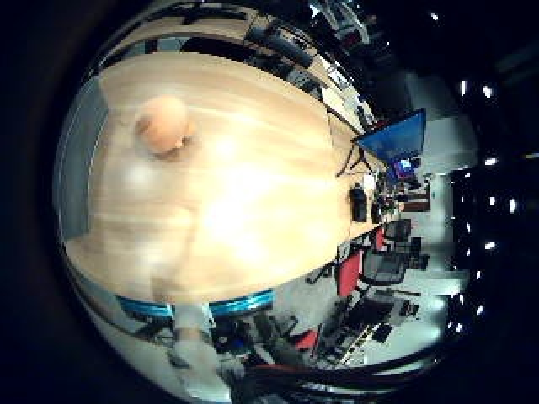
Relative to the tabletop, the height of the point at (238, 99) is 0.0 cm.
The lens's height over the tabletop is 29.8 cm.
